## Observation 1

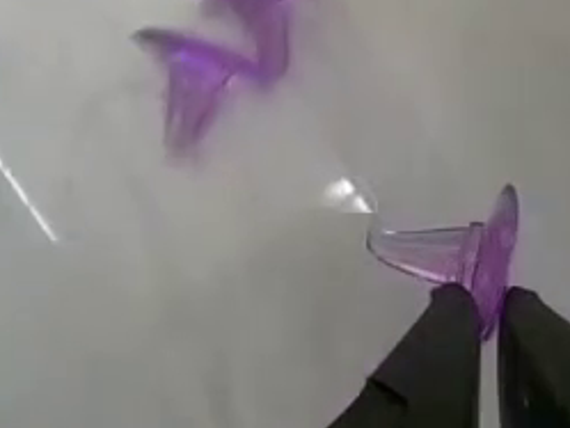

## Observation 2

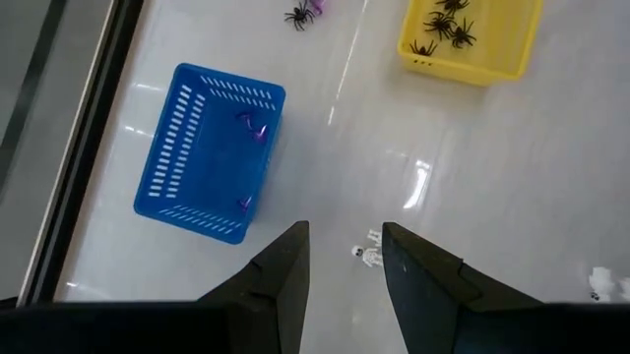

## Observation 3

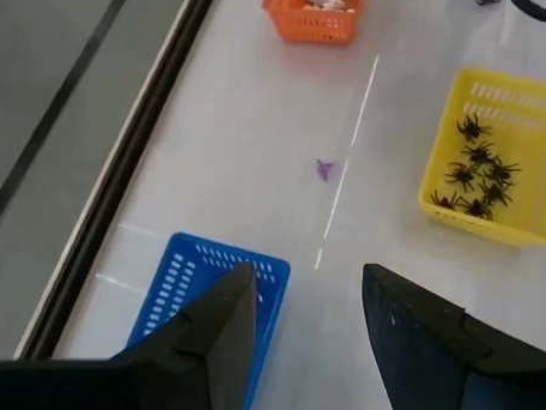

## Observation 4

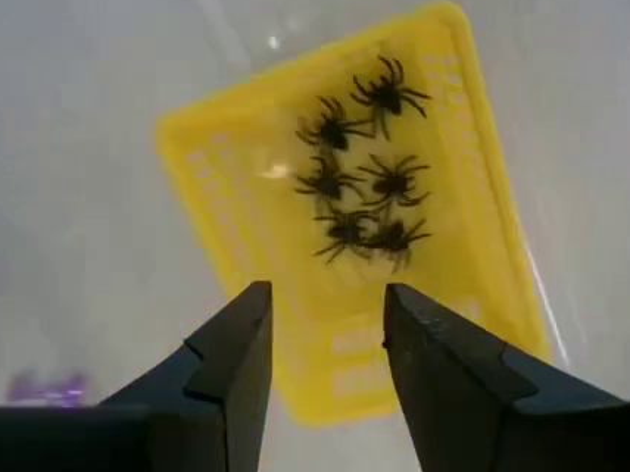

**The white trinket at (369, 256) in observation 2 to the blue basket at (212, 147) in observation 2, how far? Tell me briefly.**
Just about 208 mm.

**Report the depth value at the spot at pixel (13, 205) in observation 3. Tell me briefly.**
Estimated at 1510 mm.

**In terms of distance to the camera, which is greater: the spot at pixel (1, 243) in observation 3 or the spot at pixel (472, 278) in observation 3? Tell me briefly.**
It would be the spot at pixel (1, 243) in observation 3.

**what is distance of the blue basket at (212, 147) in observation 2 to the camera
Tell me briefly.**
Somewhere near 354 mm.

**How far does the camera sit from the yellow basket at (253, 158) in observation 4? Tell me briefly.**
Roughly 221 mm.

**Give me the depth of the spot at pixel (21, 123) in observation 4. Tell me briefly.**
About 230 mm.

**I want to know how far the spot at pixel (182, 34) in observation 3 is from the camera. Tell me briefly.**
I'd say 509 mm.

